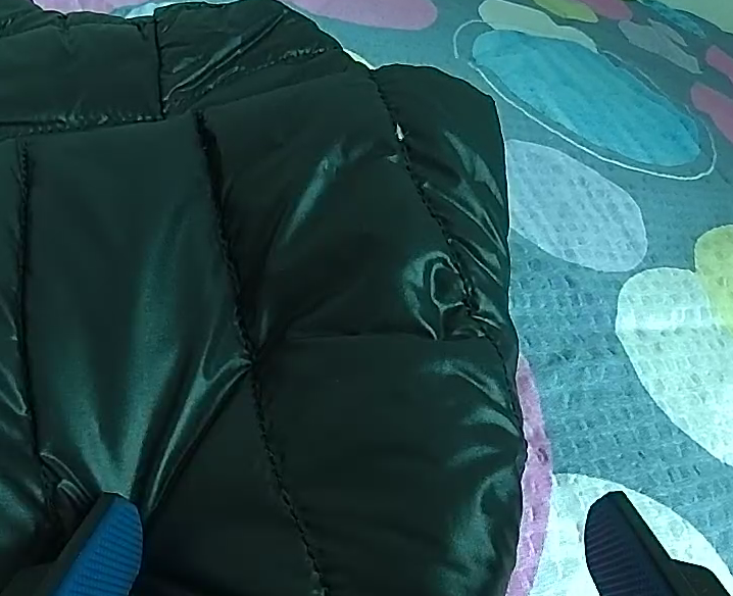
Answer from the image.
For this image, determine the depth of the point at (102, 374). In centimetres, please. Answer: 11.7 cm
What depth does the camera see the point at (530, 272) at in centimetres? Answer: 19.6 cm
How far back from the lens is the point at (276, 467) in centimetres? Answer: 11.3 cm
